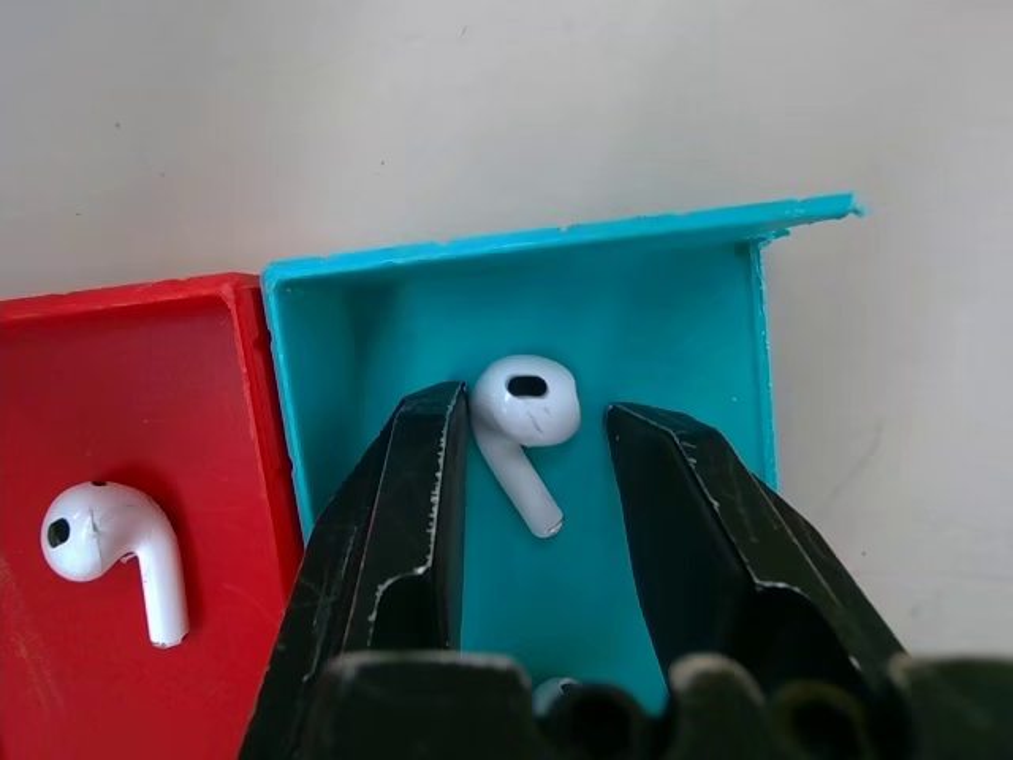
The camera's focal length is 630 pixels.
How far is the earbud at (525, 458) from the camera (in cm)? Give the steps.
Real size ≈ 2.8 cm
Opposite edges: (525, 355), (525, 524)
Size in the image = 524 - 355 = 169 px
Distance from the camera = focal length · real size / size in the image = 630 · 2.8 / 169 = 10.4 cm
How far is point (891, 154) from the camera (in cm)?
10.0
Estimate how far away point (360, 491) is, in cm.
7.1
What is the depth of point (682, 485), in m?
0.071
